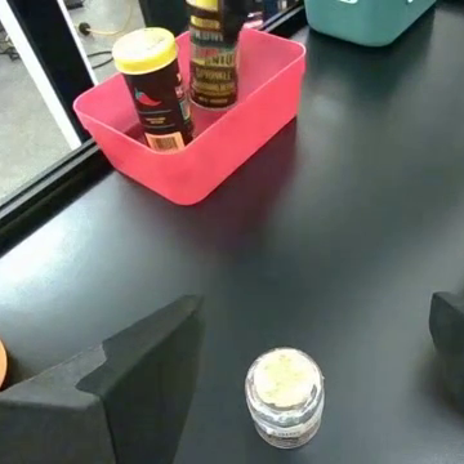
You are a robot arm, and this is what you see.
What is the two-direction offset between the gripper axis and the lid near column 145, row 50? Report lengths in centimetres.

11.3 centimeters left; 8.0 centimeters up

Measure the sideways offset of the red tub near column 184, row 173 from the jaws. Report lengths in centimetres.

8.6 centimeters left

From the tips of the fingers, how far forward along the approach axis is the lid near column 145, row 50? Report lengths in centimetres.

about 24.1 centimeters

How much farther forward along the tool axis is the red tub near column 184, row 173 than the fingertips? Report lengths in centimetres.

about 22.4 centimeters

